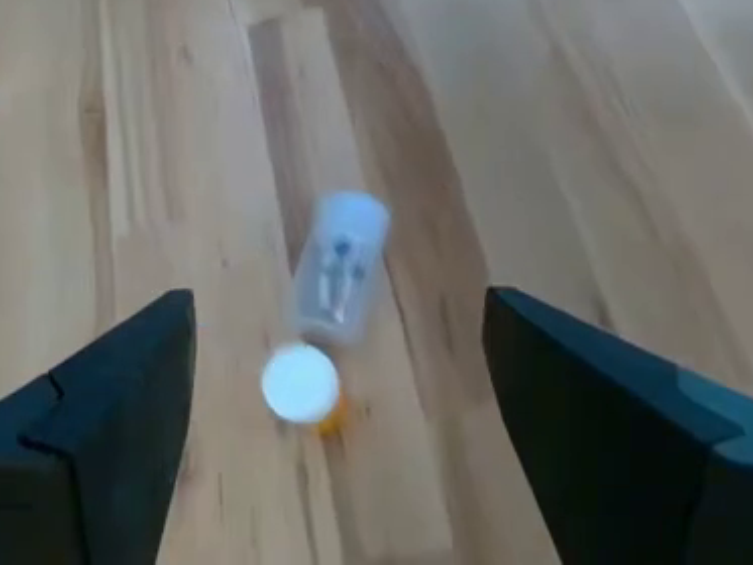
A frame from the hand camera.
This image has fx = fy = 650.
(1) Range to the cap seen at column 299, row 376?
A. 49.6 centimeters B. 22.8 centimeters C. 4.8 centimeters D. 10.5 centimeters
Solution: B
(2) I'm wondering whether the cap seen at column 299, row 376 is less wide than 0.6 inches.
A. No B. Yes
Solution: A
